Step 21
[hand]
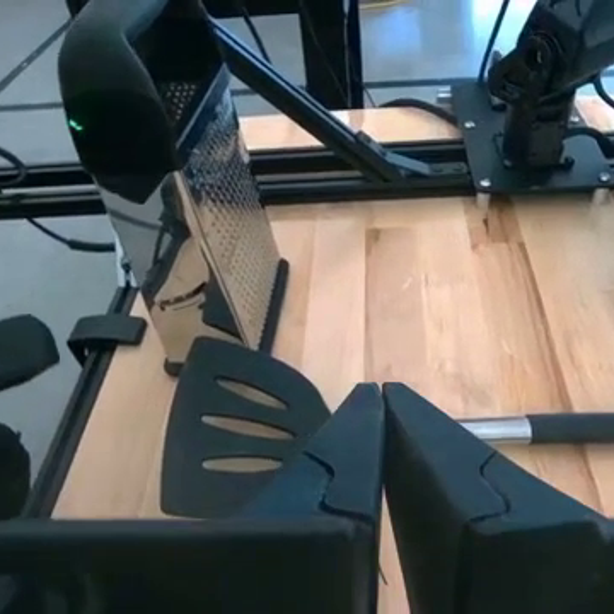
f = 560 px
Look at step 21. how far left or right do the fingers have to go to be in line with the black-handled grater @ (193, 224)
Estimate: 9.0 centimetres to the left.
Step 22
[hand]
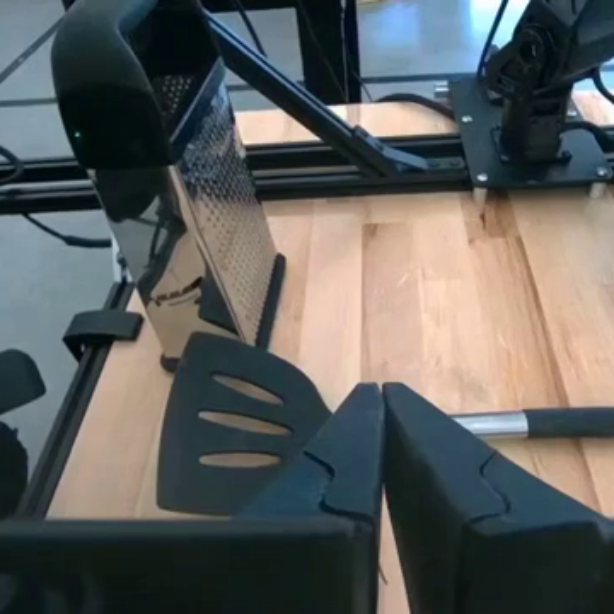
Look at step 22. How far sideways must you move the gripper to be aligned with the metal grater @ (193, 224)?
Close to 9.1 centimetres to the left.
